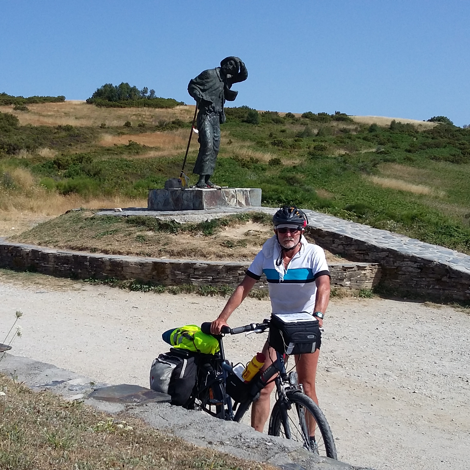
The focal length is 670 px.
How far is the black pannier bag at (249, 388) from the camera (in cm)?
379.7
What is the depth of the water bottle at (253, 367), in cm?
374.8
